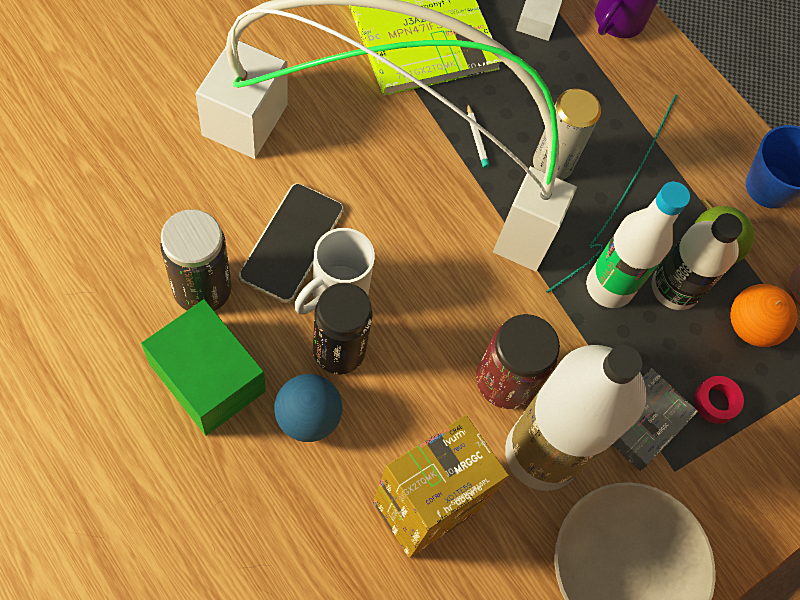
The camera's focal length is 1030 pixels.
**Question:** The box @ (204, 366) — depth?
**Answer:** 108.9 centimeters

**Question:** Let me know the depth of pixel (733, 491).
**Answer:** 116.6 centimeters

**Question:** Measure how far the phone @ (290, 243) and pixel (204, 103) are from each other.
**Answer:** 19.2 centimeters

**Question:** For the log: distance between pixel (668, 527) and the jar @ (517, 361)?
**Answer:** 25.6 centimeters

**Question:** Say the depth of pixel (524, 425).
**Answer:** 106.3 centimeters

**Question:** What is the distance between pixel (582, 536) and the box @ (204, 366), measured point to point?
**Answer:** 44.8 centimeters

